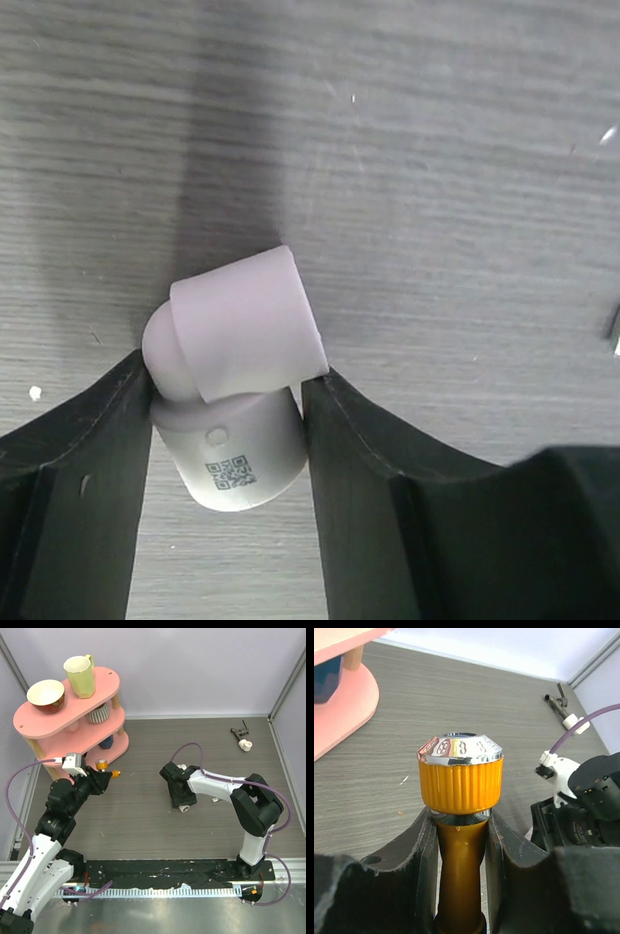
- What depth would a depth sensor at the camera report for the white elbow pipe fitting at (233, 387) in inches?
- roughly 5.0 inches
